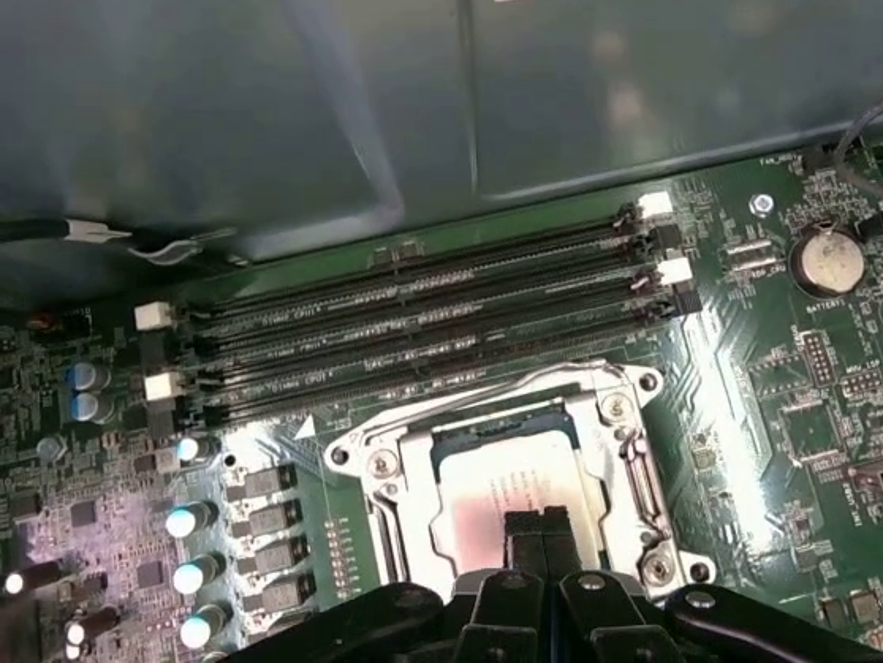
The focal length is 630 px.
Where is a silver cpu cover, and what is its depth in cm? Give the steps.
Location: (554, 437)
Edge pixels: (374, 543), (655, 468)
Size in the image = √((655 - 374)² + (543 - 468)²) = 291 px
Actual size ≈ 8.3 cm
Depth = focal length × actual size / size in the image = 630 × 8.3 / 291 = 18.0 cm
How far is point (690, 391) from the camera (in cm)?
19.1
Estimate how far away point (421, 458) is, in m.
0.179
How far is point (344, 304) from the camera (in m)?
0.191
